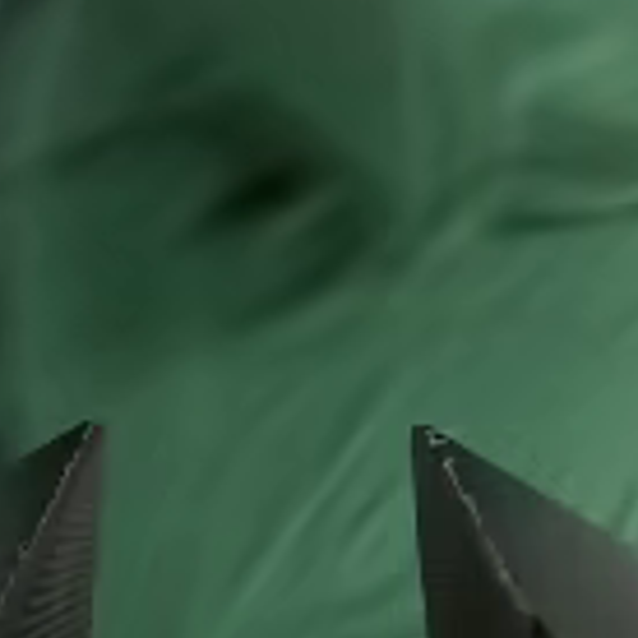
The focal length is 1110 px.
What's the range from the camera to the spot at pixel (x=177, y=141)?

32.6 cm

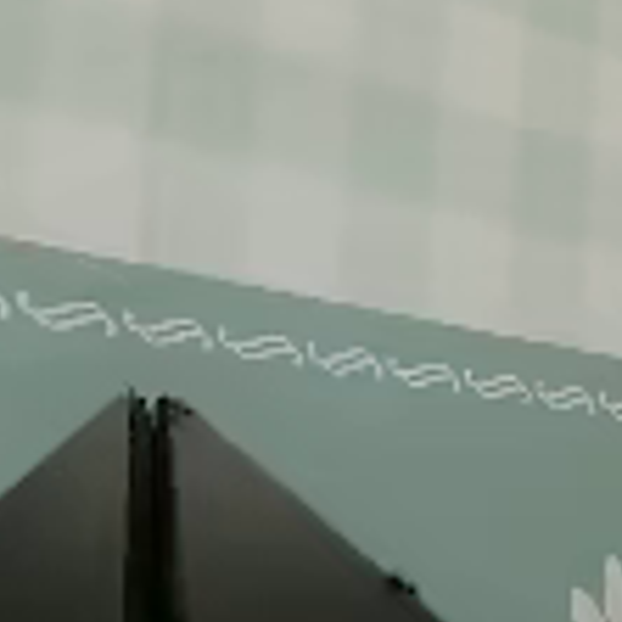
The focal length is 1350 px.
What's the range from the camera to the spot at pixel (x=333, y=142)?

45.0 cm

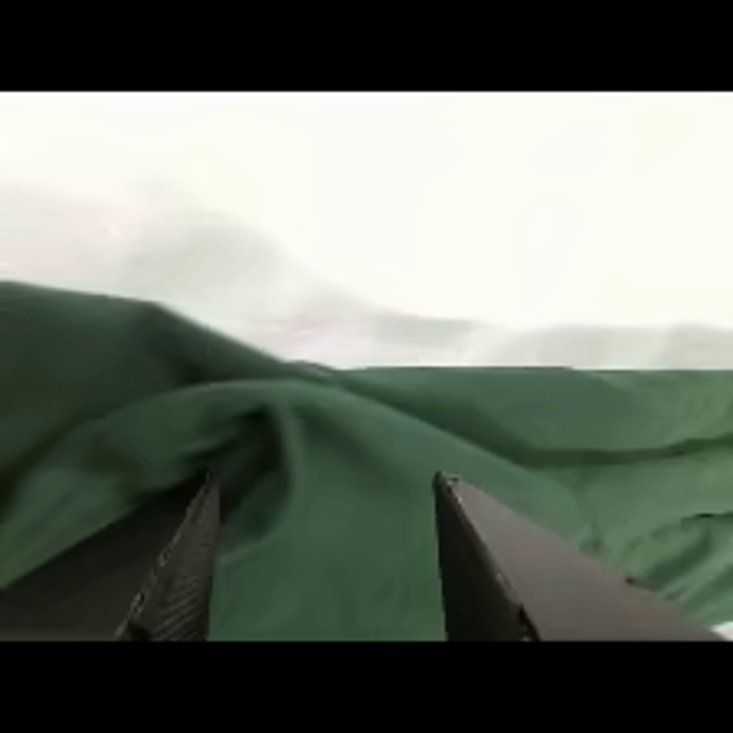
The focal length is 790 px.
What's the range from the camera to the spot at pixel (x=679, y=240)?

30.5 cm

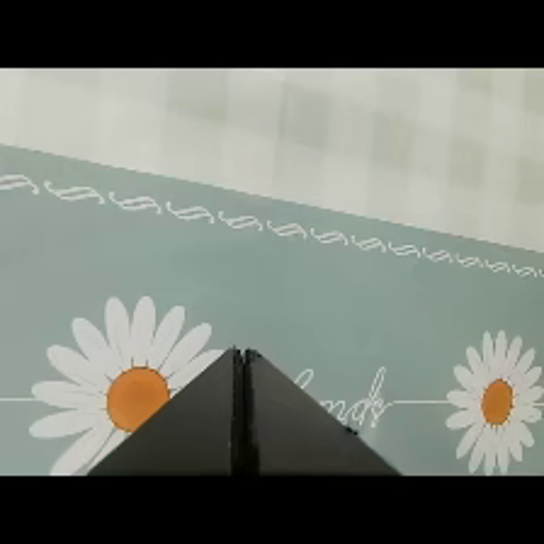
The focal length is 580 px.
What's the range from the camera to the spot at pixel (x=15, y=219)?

30.5 cm

